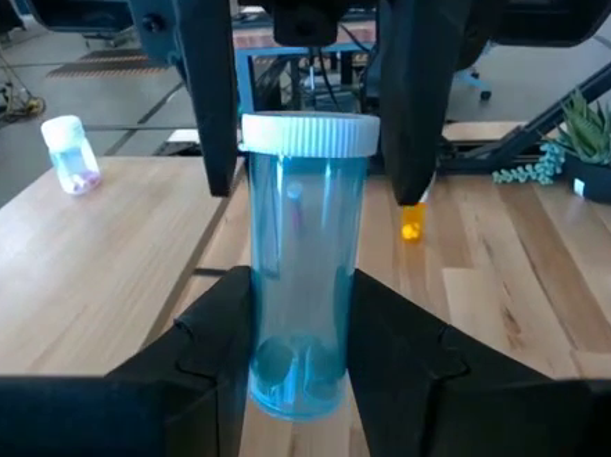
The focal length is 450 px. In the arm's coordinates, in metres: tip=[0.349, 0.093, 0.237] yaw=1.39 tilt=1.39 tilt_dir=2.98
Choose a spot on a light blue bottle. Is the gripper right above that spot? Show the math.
Light blue bottle: pixel (294, 263)
Going straight down, the gripper lands at: (303, 289)
Gap right in the image ≈ -0.002 m
Gap up in the image ≈ -0.013 m (measured parallel to the ground, though from here the point appears above the landing spot)
Image right, in the arm's axes = (cos(yaw), sin(yaw)) = (cos(1.39), sin(1.39)) = (0.180, 0.984)
Image up, in the arm's axes = (-sin(yaw), cos(yaw)) = (-0.984, 0.180)
Move = gap right × image right + gap up × image up = -0.002 × (0.180, 0.984) + (-0.013) × (-0.984, 0.180) = (0.012, -0.004) m
New position = tip + move = (0.349, 0.093) + (0.012, -0.004) = (0.361, 0.089) m
Length of the move = √(0.012² + (-0.004)²) = 0.013 m
Lined up (within 0.02 m)? 0.013 < 0.02, so yes
